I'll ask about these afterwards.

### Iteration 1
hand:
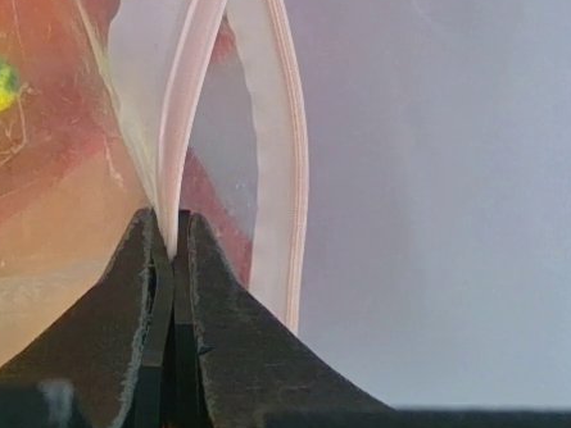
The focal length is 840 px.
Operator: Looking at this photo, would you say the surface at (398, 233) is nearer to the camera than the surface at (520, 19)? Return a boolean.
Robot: False
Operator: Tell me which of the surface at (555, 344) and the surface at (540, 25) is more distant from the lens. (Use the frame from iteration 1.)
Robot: The surface at (555, 344)

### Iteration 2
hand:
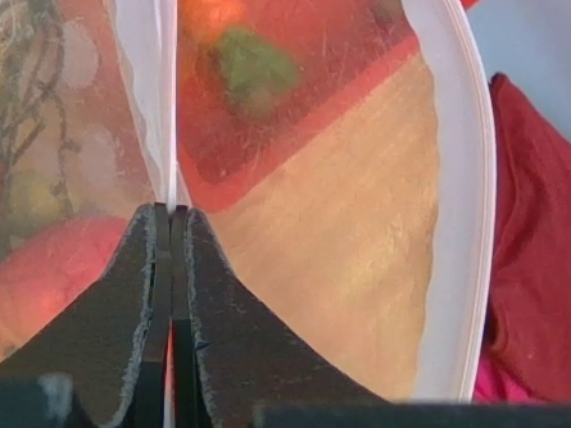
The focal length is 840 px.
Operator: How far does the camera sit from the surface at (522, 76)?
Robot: 79.4 cm

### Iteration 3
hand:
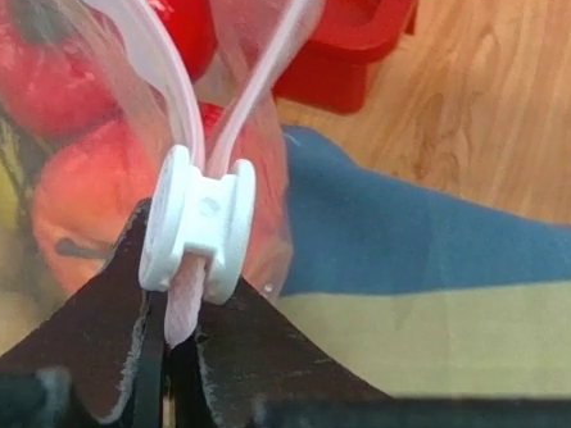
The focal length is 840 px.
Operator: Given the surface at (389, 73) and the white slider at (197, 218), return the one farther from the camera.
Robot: The surface at (389, 73)
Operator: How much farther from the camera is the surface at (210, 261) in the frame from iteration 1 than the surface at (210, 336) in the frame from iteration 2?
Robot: 2.6 cm
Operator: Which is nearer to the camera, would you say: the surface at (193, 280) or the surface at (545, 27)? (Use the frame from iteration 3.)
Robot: The surface at (193, 280)

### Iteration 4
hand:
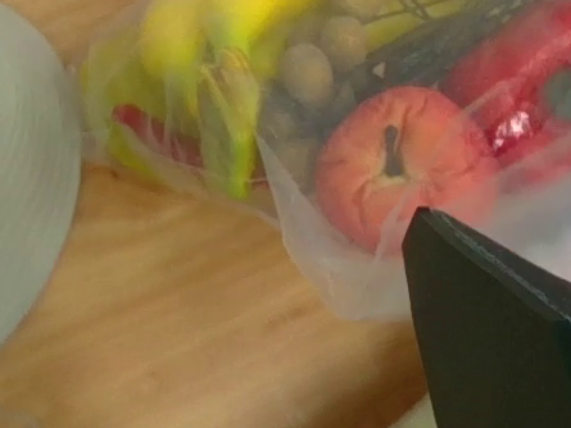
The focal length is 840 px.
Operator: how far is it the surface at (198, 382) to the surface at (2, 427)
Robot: 9.6 cm
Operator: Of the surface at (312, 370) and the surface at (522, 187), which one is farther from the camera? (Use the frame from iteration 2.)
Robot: The surface at (522, 187)
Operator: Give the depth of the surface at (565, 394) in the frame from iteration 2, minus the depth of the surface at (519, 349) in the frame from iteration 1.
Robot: -13.4 cm
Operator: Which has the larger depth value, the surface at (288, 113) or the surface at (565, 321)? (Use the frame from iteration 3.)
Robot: The surface at (288, 113)
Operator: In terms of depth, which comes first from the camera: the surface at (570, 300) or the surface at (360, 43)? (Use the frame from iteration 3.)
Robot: The surface at (570, 300)
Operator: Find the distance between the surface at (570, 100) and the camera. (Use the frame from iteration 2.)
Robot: 78.2 cm
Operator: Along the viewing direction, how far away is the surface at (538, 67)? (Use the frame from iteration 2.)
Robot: 78.2 cm
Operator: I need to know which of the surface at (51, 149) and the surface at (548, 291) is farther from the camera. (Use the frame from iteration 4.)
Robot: The surface at (51, 149)
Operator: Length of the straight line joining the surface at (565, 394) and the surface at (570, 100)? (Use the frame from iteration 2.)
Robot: 26.4 cm
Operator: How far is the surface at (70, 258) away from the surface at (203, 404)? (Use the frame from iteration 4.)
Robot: 9.7 cm
